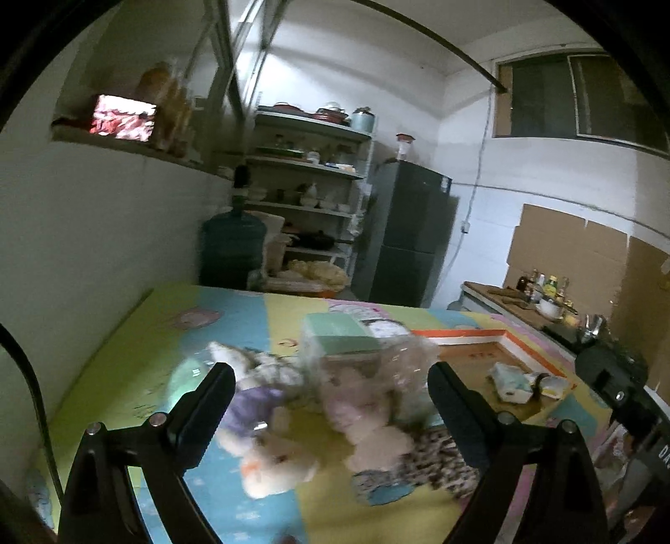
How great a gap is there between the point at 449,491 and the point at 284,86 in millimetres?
2723

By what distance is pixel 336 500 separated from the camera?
0.153 metres

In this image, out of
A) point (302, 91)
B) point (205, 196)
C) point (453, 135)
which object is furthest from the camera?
point (453, 135)

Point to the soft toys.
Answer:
(276,452)

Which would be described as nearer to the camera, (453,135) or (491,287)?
(491,287)

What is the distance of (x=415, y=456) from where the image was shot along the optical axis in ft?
0.596

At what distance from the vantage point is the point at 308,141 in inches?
80.77

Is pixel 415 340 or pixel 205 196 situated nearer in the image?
pixel 415 340

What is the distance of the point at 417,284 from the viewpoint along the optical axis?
2330mm

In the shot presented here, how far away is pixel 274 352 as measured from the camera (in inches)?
13.20

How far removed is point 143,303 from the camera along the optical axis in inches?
14.43

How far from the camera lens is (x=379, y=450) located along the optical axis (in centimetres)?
18.3

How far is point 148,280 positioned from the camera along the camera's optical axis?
43.3 centimetres

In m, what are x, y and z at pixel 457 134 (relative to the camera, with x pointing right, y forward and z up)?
(1.289, 2.061, 1.632)

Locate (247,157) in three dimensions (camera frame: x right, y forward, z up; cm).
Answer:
(-65.2, 169.5, 103.0)

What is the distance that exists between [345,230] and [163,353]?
2.130 meters

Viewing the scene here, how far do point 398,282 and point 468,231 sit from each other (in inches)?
31.70

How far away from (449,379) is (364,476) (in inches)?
6.20
